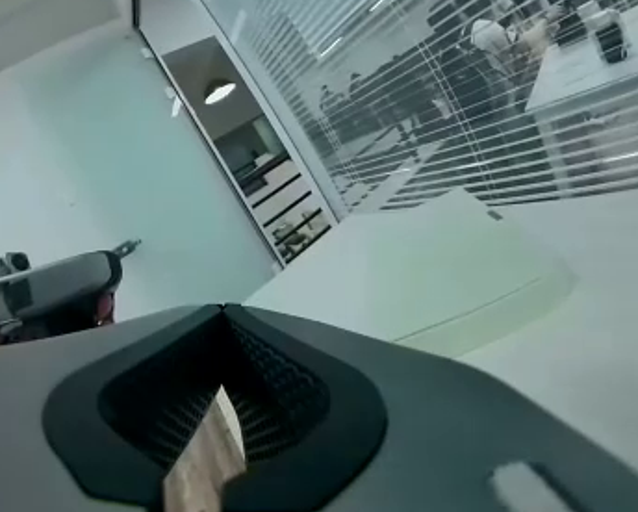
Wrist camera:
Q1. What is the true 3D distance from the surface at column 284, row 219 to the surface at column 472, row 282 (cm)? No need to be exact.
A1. 223 centimeters.

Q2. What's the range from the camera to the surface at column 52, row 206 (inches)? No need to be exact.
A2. 45 inches.

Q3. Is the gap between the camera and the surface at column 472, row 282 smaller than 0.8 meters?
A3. Yes.

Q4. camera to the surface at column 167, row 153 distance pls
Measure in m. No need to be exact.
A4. 1.47 meters.

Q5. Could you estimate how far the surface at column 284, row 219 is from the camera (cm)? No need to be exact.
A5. 253 centimeters.

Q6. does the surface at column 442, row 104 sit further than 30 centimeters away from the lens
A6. Yes.

